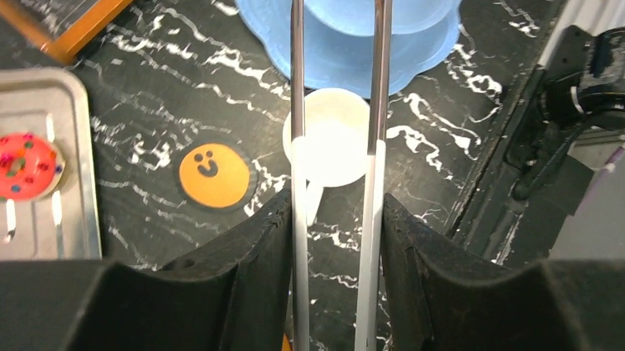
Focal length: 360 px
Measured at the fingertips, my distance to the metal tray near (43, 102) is 393 mm.
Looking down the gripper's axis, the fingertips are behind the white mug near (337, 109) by 158 mm.
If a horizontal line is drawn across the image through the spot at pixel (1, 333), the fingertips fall above it.
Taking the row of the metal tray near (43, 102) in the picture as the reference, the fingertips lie below it.
